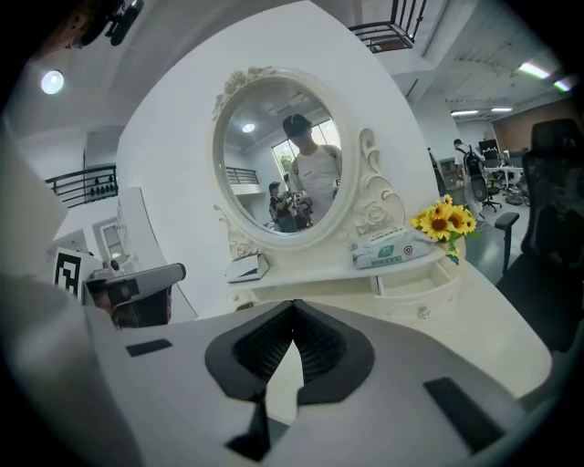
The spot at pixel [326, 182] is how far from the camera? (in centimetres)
40.2 cm
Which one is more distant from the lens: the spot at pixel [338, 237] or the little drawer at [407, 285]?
the spot at pixel [338, 237]
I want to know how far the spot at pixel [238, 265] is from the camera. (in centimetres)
49.3 cm
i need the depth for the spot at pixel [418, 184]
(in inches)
12.4 in
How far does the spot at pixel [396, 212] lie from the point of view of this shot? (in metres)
0.329 m
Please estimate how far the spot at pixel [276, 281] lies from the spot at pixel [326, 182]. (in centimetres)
33.7 cm
